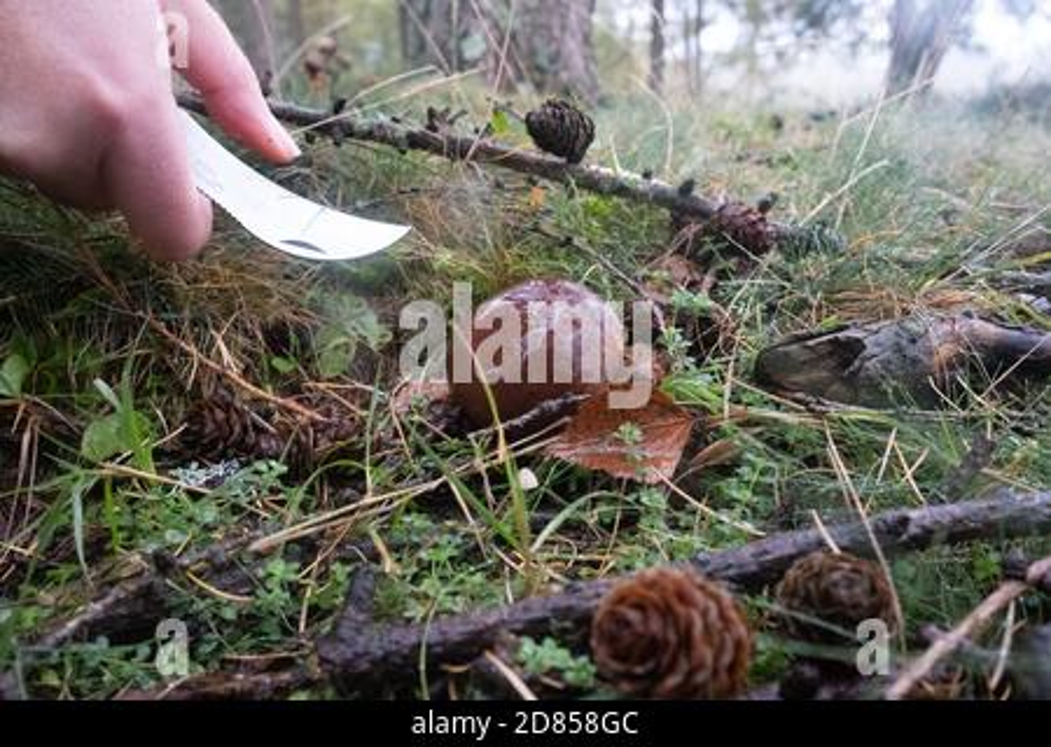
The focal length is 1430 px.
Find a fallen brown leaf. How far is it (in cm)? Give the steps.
Pixel: (627, 440)
Edges: (547, 449), (687, 437)
Apparent span = sqrt((687 - 547)**2 + (449 - 437)**2) = 141 px
Physical span ~ 4.5 cm
Distance = focal length * physical span / apparent span = 1430 * 4.5 / 141 = 45.6 cm
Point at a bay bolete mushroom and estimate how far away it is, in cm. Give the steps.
Pixel: (533, 351)
Edges: (451, 386), (617, 316)
Apparent span = sqrt((617 - 451)**2 + (386 - 316)**2) = 180 px
Physical span ~ 5.9 cm
Distance = focal length * physical span / apparent span = 1430 * 5.9 / 180 = 46.9 cm
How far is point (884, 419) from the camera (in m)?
0.46
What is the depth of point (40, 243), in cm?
52.3
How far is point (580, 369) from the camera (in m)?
0.46
